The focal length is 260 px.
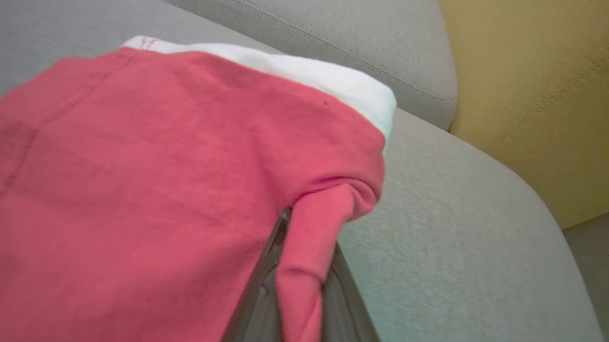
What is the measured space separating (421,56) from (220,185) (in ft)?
1.759

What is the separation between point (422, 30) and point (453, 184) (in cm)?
49.2

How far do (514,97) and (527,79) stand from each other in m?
0.030

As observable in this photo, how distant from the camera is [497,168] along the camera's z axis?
1.099 feet

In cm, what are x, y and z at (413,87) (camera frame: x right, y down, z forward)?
(18.8, -14.3, 45.7)

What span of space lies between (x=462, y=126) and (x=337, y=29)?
286 mm

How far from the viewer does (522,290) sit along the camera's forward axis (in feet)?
0.703

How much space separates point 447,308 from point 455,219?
90 millimetres

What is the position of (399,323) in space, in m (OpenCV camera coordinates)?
(0.059, 0.095, 0.151)

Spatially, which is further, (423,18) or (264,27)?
(423,18)

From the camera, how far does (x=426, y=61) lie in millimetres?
520

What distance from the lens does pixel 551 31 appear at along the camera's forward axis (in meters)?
0.386

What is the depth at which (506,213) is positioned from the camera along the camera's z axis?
280mm

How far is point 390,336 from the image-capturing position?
0.470 ft

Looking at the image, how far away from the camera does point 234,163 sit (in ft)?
0.382

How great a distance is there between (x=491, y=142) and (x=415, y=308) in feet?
1.275

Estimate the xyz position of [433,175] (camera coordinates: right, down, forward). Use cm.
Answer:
(13.1, 0.5, 26.3)

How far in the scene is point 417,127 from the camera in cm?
31.6

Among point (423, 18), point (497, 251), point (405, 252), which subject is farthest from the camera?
point (423, 18)

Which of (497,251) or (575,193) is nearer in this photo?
(497,251)

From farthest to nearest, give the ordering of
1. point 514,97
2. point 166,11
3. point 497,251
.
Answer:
point 514,97, point 166,11, point 497,251

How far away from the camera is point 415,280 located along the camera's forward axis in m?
0.174

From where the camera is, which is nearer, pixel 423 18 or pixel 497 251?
pixel 497 251
